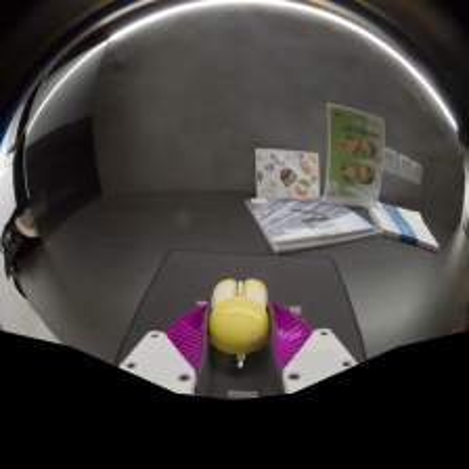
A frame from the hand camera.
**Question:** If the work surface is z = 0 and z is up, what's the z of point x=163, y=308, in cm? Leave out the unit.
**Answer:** 0.0

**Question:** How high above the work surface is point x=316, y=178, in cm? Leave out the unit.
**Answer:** 6.8

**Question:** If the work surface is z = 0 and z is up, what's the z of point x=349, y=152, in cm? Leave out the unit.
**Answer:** 17.7

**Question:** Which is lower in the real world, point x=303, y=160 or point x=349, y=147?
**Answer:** point x=303, y=160

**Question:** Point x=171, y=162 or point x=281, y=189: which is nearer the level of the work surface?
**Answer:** point x=281, y=189

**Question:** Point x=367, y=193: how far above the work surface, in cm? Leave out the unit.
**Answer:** 6.1

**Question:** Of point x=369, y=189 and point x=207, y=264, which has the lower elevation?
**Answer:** point x=207, y=264

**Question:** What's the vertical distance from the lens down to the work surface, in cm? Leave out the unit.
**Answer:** 20.7

